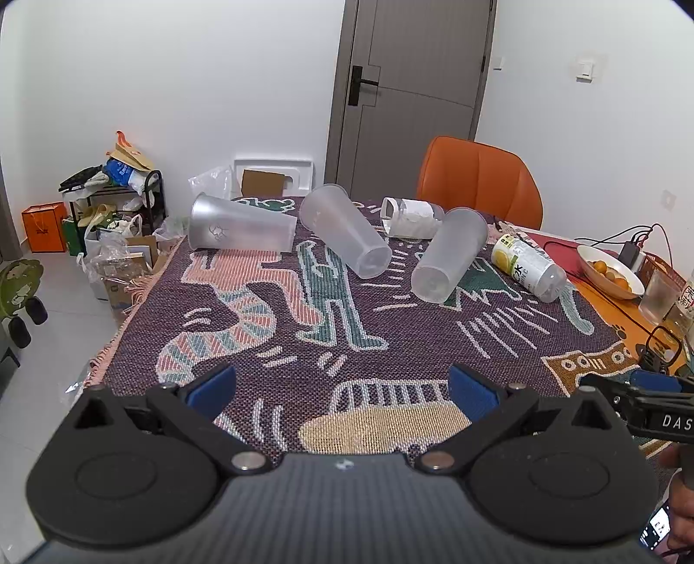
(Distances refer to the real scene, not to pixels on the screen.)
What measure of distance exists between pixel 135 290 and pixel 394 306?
0.34 meters

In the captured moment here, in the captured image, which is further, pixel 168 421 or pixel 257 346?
pixel 257 346

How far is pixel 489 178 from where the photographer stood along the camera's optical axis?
91.7cm

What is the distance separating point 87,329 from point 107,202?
2.554 feet

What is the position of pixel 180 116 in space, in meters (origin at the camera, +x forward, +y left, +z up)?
(1.432, 0.908, 0.958)

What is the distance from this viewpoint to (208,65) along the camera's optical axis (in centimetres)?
129.9

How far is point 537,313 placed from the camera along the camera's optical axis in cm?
40.2

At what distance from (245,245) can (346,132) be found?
1.44 metres

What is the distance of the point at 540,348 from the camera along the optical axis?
34.4 cm

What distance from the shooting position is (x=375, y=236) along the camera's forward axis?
41.5cm

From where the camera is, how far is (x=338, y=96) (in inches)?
58.81

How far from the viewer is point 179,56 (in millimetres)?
1227

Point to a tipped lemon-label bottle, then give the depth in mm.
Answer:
[526, 266], 433 mm

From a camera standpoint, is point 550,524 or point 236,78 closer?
point 550,524

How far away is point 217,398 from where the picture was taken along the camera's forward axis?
0.374 ft

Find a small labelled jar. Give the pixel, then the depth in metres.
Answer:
[409,211], 0.502 metres

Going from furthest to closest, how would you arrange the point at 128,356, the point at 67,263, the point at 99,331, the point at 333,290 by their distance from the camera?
the point at 67,263, the point at 99,331, the point at 333,290, the point at 128,356

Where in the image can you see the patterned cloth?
[391, 339]

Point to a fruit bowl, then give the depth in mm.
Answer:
[609,270], 551 mm

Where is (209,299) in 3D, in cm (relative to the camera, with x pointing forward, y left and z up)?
(35.1, 15.6, -1.1)

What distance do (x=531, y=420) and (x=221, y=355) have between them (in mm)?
272
